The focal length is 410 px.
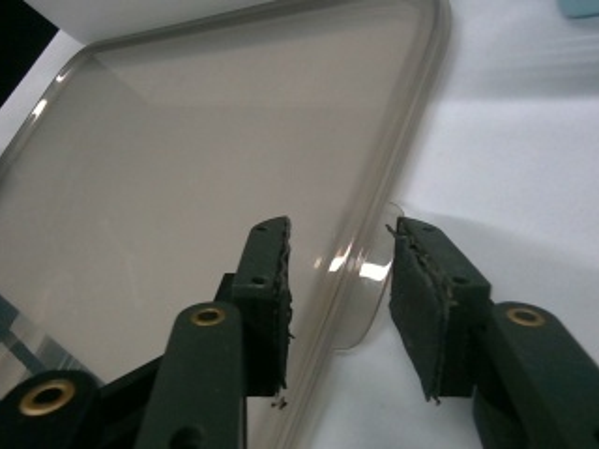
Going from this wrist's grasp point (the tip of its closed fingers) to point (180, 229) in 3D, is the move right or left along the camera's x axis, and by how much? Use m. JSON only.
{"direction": "left", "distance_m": 0.060}

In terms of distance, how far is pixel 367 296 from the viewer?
4.46 inches

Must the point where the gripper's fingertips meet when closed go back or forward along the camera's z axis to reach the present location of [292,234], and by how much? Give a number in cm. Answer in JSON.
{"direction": "forward", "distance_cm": 2.4}

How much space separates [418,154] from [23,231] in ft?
0.779

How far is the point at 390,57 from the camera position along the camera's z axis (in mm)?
150

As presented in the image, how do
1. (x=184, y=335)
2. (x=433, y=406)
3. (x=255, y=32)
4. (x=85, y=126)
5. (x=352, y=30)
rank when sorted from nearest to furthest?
(x=184, y=335) → (x=433, y=406) → (x=352, y=30) → (x=255, y=32) → (x=85, y=126)

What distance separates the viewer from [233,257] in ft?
0.466

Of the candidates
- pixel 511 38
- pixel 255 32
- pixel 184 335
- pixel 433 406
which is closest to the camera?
pixel 184 335

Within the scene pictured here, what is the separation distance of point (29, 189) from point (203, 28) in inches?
6.06

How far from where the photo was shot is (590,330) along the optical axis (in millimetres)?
84

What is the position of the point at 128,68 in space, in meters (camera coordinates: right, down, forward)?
(-0.115, -0.105, 0.272)

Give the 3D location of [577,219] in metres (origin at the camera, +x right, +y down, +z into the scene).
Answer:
(0.066, -0.001, 0.095)

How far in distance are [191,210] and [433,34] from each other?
115 mm

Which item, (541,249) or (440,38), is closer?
(541,249)

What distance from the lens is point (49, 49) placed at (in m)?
0.402

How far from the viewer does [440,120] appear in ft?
0.418

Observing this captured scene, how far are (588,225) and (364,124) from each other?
75mm

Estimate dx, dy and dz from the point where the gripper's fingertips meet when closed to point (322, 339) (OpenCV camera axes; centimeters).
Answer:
(-0.4, 2.4, 0.1)

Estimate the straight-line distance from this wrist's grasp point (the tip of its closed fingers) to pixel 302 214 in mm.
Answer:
30

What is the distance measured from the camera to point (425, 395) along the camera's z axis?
86mm

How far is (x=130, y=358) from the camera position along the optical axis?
15.0 centimetres

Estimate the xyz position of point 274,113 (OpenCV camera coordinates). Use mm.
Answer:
(-11, -47, 171)

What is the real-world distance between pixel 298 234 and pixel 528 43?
0.093 meters

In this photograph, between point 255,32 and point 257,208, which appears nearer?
point 257,208

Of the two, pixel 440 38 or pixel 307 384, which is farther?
pixel 440 38

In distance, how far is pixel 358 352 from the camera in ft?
0.353
